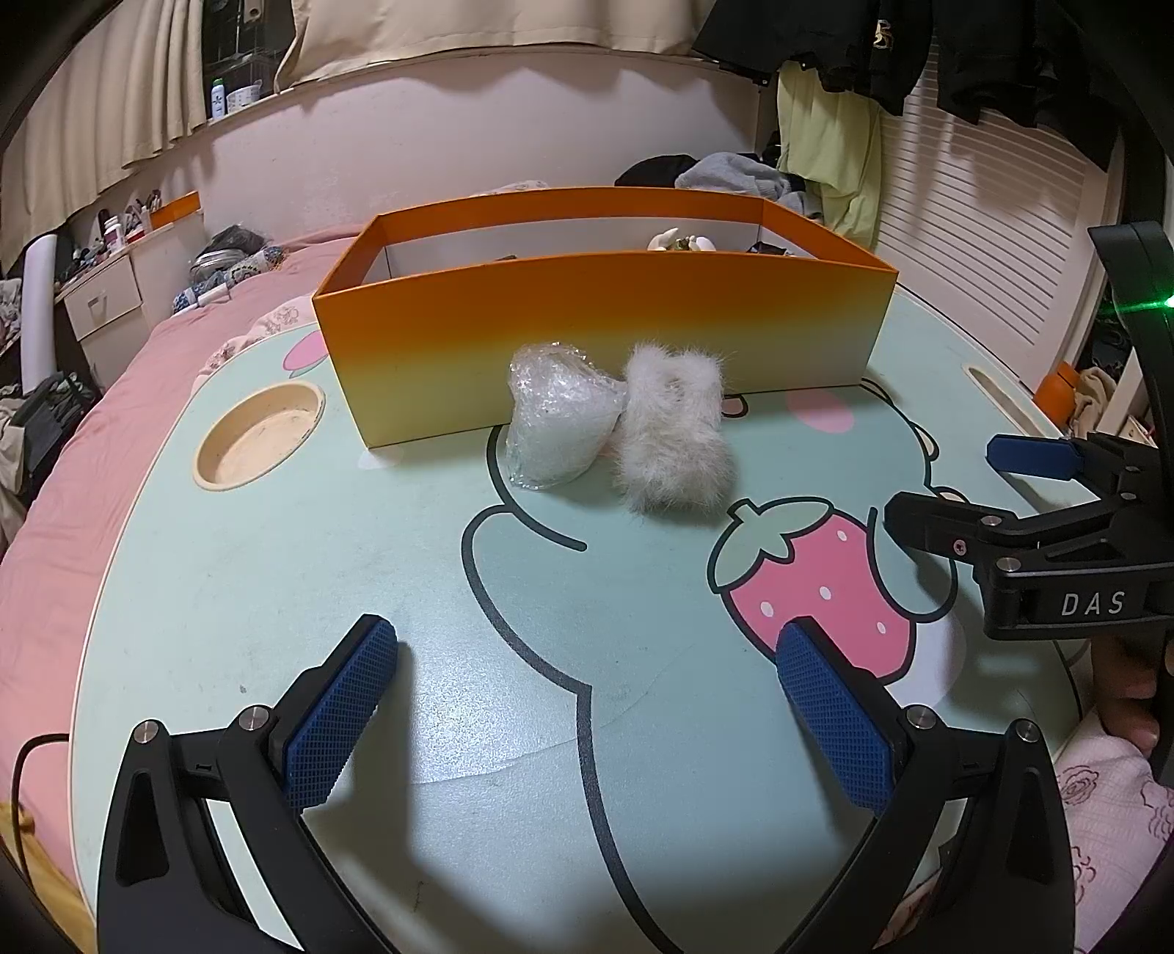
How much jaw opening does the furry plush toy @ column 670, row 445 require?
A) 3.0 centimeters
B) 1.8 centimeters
A) 3.0 centimeters
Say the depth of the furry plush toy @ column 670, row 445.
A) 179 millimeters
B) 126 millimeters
B) 126 millimeters
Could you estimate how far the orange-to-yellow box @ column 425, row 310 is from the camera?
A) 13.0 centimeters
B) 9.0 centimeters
A) 13.0 centimeters
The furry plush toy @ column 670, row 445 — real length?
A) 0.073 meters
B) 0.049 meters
B) 0.049 meters
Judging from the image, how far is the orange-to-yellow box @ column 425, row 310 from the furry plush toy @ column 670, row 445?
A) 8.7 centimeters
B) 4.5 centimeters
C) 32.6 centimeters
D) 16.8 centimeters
A) 8.7 centimeters
